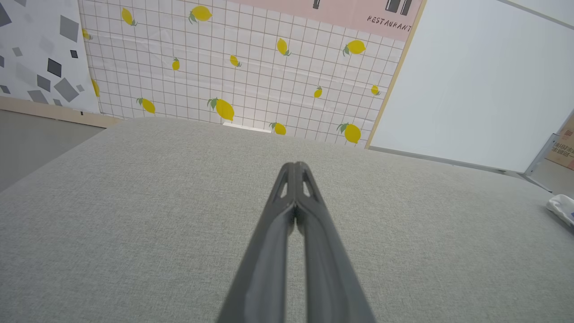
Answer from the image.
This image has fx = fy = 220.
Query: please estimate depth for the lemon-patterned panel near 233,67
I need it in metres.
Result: roughly 0.882 m
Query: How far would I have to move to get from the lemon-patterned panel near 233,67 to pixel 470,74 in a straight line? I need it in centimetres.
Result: roughly 112.0 cm
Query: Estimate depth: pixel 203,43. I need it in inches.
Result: roughly 33.0 in
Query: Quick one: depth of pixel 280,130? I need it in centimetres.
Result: roughly 101.1 cm
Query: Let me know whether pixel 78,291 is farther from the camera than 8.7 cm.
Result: yep
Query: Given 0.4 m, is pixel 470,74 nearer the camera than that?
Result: nope
